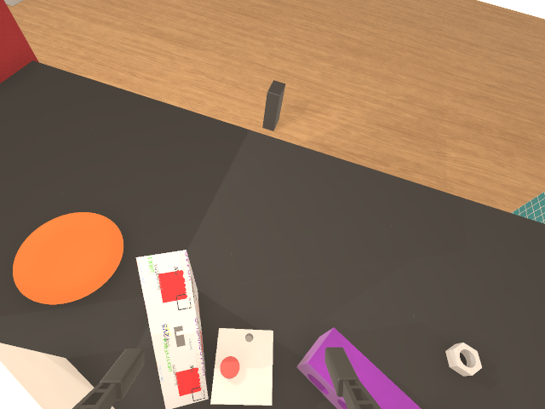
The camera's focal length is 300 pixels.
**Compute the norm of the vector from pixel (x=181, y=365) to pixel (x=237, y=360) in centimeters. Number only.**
6.9

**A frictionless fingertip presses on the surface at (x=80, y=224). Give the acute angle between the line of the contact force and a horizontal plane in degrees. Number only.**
77

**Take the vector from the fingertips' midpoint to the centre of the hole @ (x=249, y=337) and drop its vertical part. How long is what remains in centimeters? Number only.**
5.3

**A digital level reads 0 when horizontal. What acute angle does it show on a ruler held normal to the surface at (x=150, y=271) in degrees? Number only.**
44

